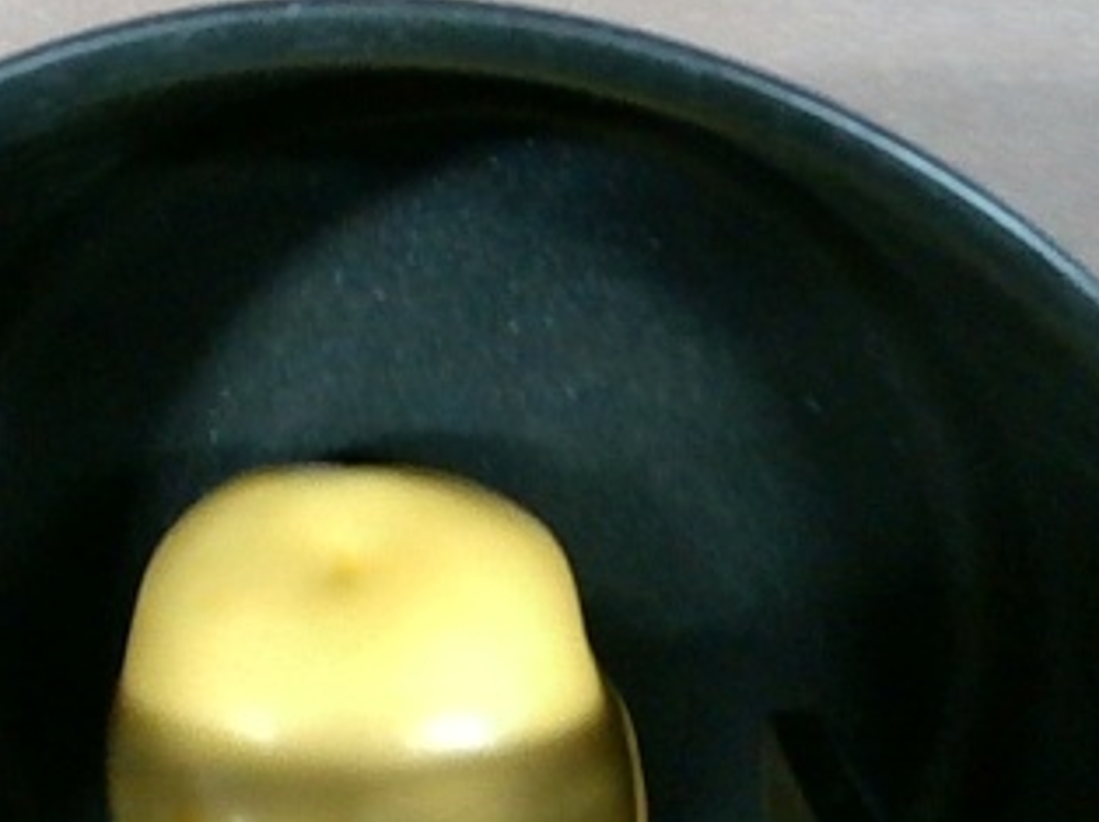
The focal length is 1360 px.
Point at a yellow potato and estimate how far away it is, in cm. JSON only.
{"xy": [372, 764], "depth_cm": 15.0}
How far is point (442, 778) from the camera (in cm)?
15.0
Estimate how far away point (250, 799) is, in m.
0.151
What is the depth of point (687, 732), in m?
0.191
